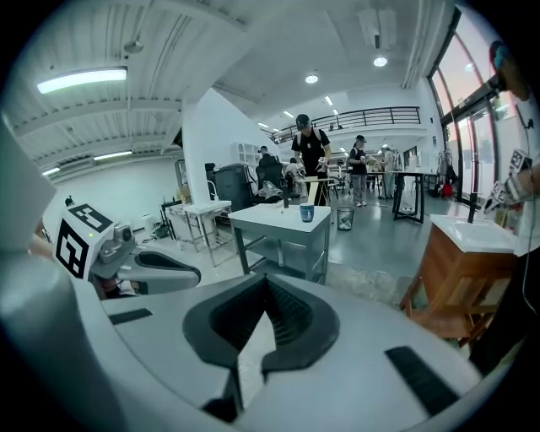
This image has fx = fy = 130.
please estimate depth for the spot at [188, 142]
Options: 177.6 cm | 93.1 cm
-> 177.6 cm
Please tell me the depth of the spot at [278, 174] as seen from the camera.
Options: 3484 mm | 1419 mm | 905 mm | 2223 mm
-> 2223 mm
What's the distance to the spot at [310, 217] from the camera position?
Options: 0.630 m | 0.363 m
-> 0.630 m
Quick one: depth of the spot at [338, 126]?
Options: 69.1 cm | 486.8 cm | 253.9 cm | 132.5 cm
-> 486.8 cm
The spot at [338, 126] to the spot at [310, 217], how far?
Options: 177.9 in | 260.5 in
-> 260.5 in
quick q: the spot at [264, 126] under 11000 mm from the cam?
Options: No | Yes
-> Yes
